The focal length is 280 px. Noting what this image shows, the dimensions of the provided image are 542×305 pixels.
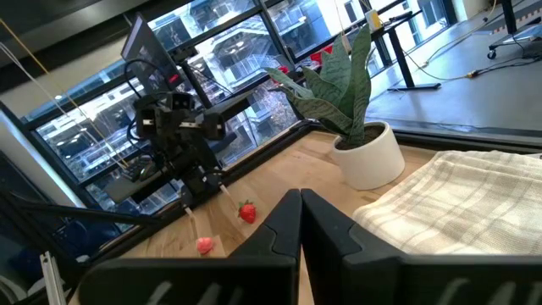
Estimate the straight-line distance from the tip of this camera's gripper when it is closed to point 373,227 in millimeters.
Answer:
236

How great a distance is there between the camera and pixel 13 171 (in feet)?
9.262

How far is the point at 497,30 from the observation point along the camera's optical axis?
3478 millimetres

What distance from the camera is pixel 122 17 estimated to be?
9.763 feet

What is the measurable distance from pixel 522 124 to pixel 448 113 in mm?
646

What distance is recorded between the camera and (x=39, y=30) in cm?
270.9

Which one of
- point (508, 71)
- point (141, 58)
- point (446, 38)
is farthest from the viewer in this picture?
point (446, 38)

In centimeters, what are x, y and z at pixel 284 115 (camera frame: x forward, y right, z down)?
(358.8, 10.4, -49.7)

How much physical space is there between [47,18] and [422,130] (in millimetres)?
3637

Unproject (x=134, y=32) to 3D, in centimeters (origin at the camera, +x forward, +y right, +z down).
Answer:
(128.9, -67.3, -57.2)

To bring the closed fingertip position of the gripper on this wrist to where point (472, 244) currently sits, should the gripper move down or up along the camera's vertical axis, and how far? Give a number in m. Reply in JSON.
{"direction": "down", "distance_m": 0.061}

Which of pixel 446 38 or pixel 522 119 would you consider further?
pixel 446 38

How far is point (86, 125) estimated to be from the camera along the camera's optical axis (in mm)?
3069

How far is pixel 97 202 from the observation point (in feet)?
10.621

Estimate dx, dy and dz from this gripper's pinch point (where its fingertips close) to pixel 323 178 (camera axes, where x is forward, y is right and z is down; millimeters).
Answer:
(430, 79, 29)

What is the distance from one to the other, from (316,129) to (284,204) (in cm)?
74.3

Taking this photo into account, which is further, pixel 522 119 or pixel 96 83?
pixel 96 83

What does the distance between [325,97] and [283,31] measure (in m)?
3.519

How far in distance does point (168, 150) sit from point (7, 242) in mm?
1309

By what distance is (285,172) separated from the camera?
653 millimetres

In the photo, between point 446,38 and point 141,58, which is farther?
point 446,38

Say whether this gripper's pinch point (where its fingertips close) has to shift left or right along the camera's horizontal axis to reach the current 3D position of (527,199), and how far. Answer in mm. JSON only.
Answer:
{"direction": "right", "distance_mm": 221}

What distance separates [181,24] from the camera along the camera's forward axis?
10.617 feet

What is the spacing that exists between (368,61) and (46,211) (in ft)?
2.475

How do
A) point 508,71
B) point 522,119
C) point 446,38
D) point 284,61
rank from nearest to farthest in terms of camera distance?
point 522,119 < point 508,71 < point 284,61 < point 446,38

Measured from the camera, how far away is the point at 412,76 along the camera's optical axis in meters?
3.570

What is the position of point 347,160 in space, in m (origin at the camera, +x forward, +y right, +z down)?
(0.424, 0.109, 0.010)
